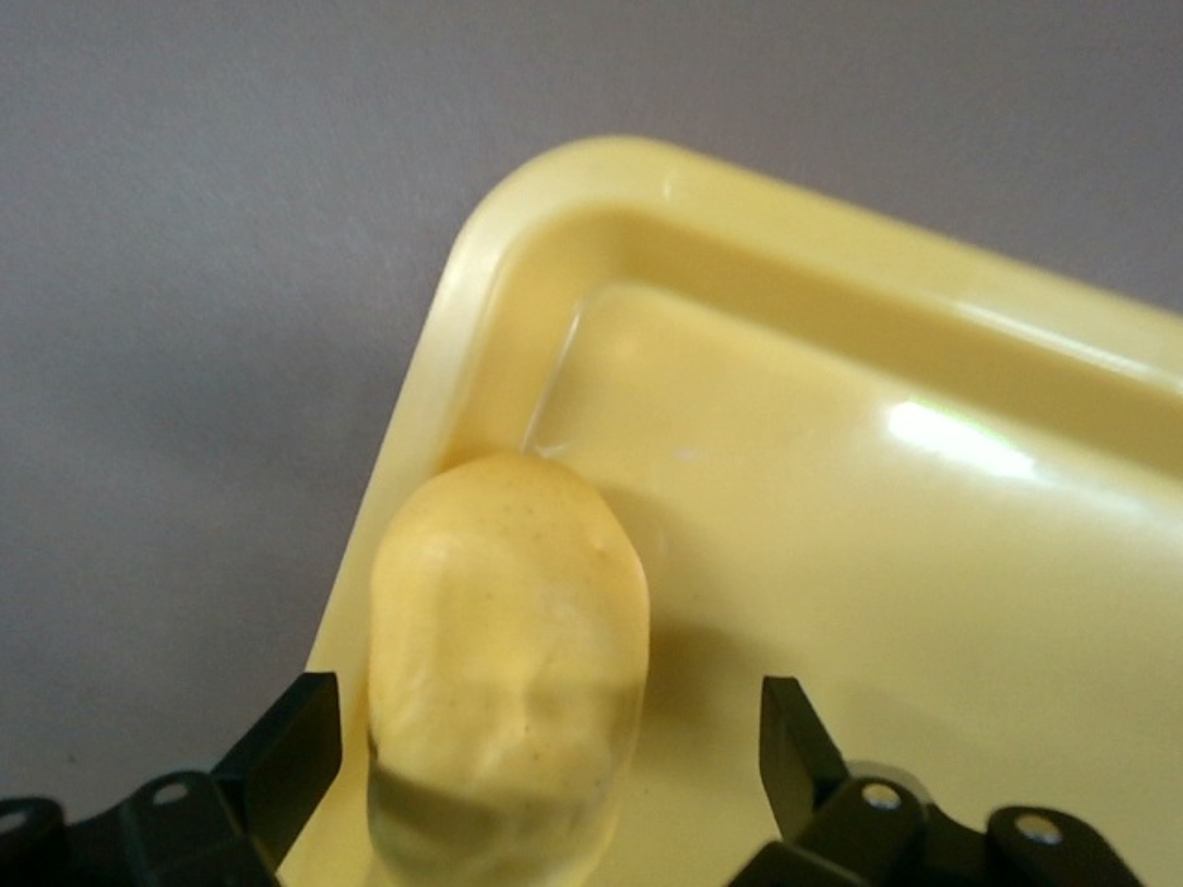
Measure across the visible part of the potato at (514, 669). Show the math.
Real span ~ 5.9 cm
Opposite edges: (370, 669), (646, 669)
Span in the image = 646 - 370 = 276 px
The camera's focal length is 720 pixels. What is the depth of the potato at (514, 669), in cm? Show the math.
Distance from the camera = focal length * real span / span in the image = 720 * 5.9 / 276 = 15.4 cm
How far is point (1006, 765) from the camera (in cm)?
17.2
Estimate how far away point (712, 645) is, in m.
0.18
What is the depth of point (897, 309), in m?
0.16
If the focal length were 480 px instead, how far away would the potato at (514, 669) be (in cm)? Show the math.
Distance from the camera = focal length * real span / span in the image = 480 * 5.9 / 276 = 10.3 cm
